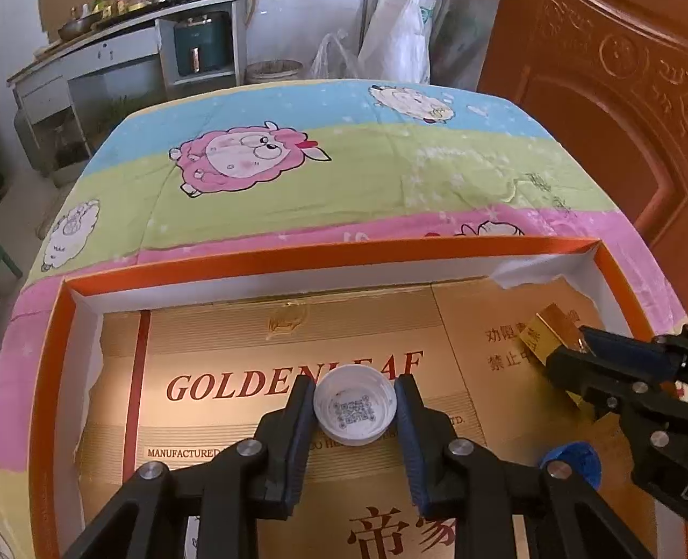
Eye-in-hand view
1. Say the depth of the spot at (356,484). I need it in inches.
4.1
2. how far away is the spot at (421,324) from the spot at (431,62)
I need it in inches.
58.7
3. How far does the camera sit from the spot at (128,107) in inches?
49.6
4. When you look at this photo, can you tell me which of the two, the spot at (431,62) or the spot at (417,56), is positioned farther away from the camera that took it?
spot at (431,62)
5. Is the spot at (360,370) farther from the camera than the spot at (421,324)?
no
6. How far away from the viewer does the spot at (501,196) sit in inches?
8.9
